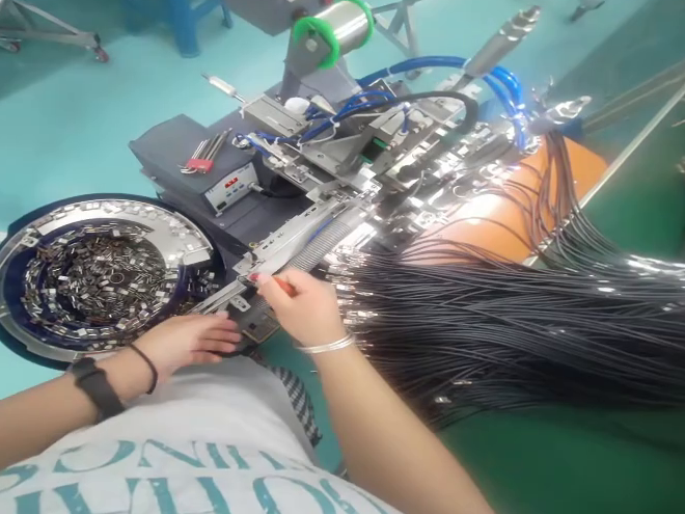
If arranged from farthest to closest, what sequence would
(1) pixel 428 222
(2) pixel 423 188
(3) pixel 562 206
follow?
(3) pixel 562 206, (2) pixel 423 188, (1) pixel 428 222

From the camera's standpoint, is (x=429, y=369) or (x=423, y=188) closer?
(x=429, y=369)

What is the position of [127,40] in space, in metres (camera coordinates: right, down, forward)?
(-0.955, -1.295, 1.224)

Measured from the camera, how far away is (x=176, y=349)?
28.1 centimetres

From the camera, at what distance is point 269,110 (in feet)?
1.578

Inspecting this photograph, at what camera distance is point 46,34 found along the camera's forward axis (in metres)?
1.053

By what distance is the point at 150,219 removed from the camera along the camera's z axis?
39.1cm

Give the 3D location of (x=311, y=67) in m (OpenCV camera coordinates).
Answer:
(-0.036, -0.295, 0.365)

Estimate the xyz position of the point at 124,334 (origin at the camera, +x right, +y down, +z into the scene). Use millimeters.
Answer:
(-260, 126, 357)

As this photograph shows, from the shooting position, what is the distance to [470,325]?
0.465 meters

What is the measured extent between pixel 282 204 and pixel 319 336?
1.278ft

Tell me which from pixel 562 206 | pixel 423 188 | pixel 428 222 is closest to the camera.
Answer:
pixel 428 222

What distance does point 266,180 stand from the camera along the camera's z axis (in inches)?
23.27

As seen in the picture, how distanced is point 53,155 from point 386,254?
5.803 feet

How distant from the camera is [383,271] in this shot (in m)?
0.500

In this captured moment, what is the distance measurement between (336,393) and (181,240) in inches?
11.59

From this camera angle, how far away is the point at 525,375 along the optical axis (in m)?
0.472

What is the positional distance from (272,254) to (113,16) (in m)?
1.819

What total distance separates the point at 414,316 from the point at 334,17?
465 millimetres

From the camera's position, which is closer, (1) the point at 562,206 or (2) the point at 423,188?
(2) the point at 423,188

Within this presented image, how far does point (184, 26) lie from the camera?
4.083ft

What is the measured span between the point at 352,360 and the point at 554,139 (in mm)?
606
